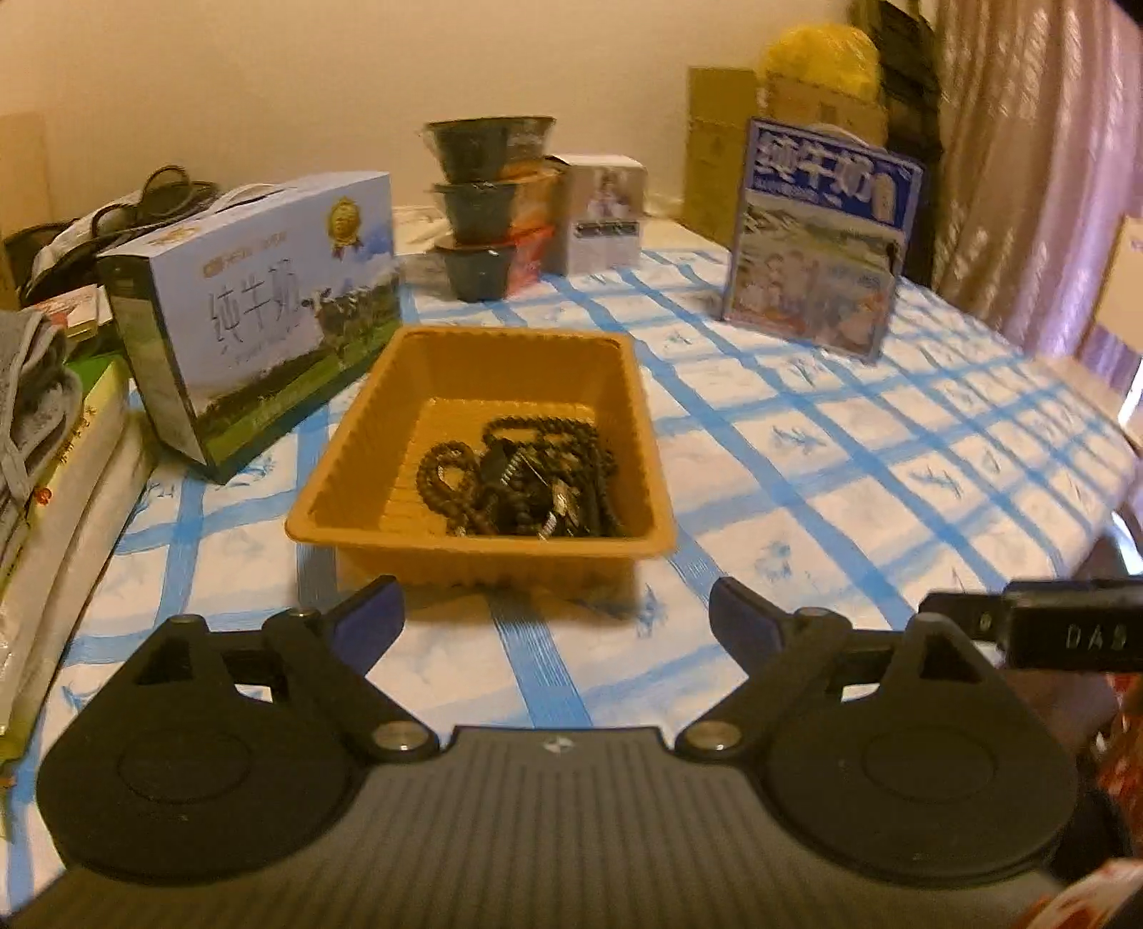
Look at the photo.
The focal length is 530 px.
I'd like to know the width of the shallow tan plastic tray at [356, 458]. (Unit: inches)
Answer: 8.4 in
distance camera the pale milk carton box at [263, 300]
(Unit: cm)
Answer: 37.7 cm
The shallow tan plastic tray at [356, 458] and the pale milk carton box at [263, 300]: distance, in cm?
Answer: 17.0 cm
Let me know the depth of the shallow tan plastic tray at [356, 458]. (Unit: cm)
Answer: 34.1 cm
